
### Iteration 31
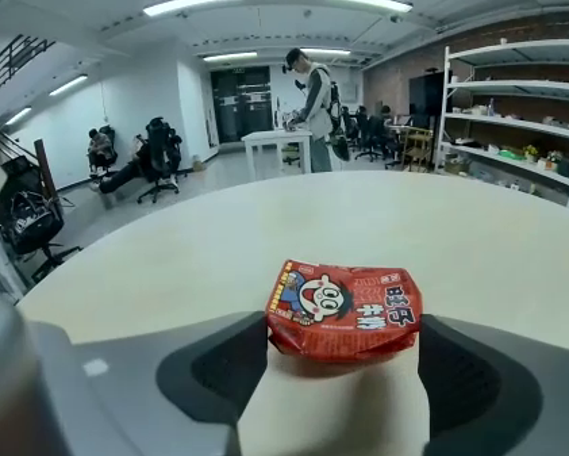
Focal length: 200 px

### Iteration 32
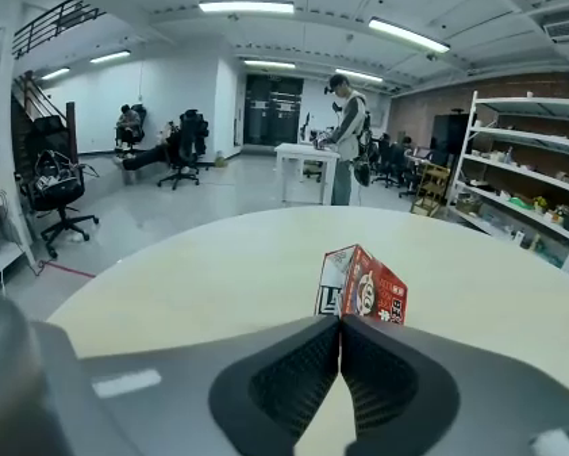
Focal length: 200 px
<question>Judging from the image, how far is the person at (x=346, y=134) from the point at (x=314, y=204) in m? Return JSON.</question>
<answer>{"result_m": 1.14}</answer>
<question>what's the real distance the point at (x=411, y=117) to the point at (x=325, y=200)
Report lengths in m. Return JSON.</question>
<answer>{"result_m": 4.68}</answer>
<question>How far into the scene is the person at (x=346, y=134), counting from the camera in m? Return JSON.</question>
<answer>{"result_m": 1.77}</answer>
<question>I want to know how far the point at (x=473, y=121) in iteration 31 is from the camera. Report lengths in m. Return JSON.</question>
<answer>{"result_m": 1.90}</answer>
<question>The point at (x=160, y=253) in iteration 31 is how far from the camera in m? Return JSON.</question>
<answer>{"result_m": 0.25}</answer>
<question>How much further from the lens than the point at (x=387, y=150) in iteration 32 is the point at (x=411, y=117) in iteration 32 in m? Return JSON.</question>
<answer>{"result_m": 0.78}</answer>
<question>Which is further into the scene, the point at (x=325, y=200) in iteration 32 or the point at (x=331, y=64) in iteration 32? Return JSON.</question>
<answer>{"result": "point at (x=331, y=64) in iteration 32"}</answer>
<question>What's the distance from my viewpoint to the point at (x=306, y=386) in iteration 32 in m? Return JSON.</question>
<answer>{"result_m": 0.08}</answer>
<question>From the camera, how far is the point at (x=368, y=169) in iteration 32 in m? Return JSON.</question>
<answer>{"result_m": 2.07}</answer>
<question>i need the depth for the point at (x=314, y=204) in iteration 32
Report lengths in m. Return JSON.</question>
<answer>{"result_m": 2.73}</answer>
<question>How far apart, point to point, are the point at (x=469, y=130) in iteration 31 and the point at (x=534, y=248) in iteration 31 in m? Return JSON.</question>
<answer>{"result_m": 3.40}</answer>
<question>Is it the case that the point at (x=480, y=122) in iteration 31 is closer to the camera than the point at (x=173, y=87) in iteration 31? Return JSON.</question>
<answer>{"result": true}</answer>
